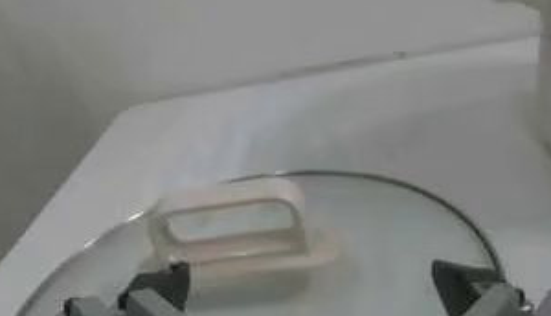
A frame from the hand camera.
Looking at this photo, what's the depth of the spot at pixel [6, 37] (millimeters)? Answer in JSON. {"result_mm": 726}
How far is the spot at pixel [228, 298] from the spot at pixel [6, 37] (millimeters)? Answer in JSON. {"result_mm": 529}
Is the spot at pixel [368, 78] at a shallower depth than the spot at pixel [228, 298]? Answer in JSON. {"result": false}
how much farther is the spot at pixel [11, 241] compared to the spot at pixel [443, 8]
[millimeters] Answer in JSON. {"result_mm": 168}
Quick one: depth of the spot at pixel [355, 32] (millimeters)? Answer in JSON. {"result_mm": 696}
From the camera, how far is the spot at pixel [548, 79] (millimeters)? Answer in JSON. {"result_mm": 401}
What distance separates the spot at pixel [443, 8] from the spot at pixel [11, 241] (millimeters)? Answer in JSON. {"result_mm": 648}
